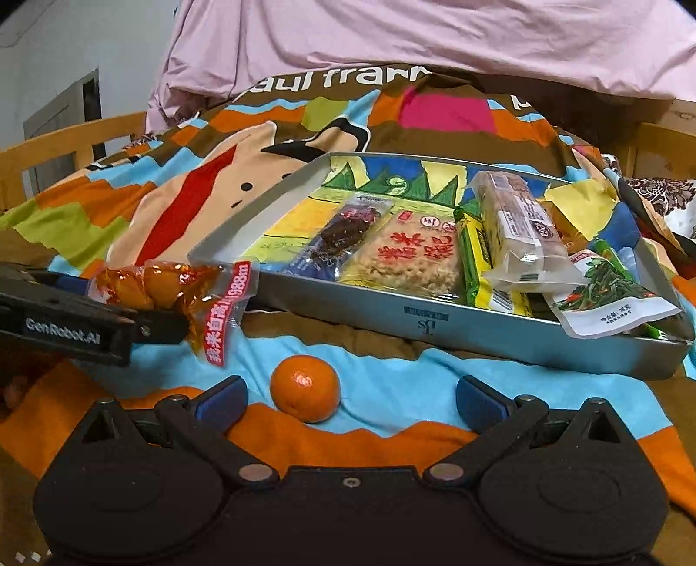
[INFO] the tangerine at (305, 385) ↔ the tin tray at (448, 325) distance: 3 inches
